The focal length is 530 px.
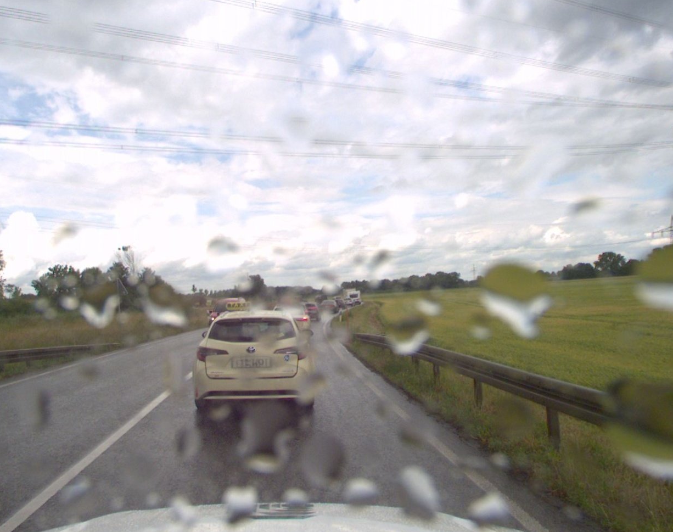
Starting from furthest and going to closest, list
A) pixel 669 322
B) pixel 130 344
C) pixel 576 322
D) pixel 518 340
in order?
1. pixel 576 322
2. pixel 669 322
3. pixel 518 340
4. pixel 130 344

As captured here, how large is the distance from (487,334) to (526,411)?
2228 cm

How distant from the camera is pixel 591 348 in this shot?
21484mm

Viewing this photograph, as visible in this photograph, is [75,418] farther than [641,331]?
No

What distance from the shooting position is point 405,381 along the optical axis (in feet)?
31.6

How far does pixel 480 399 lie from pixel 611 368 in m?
10.0

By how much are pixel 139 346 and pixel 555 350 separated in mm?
15775

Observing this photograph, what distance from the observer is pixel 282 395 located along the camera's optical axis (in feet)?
22.4

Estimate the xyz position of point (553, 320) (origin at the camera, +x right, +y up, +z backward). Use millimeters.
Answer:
(13962, -3651, -37577)

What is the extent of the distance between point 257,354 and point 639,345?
18858mm

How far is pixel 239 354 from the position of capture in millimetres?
6765

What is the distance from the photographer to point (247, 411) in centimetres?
700

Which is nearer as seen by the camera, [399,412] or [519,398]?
[519,398]

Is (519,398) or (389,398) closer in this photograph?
(519,398)

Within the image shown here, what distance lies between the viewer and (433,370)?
954 centimetres

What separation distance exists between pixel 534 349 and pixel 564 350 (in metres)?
1.09

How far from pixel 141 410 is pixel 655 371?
14.1 m

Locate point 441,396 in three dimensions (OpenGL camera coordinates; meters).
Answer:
(1.49, -1.93, -8.16)

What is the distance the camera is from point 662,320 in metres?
33.2

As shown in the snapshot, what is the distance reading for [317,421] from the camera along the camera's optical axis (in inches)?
265

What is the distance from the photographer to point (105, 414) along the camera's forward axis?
702 centimetres

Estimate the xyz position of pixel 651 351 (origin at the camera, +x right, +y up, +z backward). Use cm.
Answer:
(1043, -292, -1958)

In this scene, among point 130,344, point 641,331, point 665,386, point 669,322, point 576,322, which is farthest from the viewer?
point 576,322
